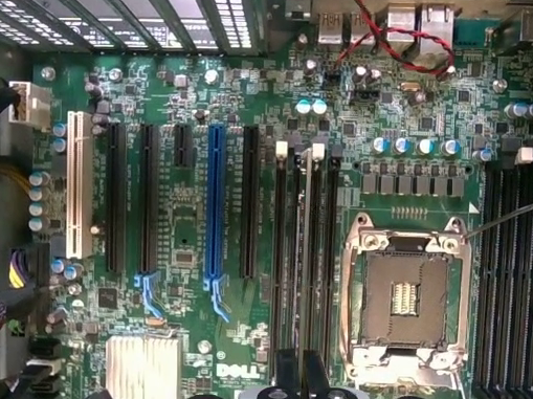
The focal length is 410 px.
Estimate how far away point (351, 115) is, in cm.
24.7
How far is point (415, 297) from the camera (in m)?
0.250
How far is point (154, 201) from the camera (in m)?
0.248
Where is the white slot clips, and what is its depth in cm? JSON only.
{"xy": [319, 150], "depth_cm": 23.0}
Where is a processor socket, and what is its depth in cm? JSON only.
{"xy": [404, 291], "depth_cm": 25.0}
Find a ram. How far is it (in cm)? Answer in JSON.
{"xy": [304, 255], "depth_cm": 24.8}
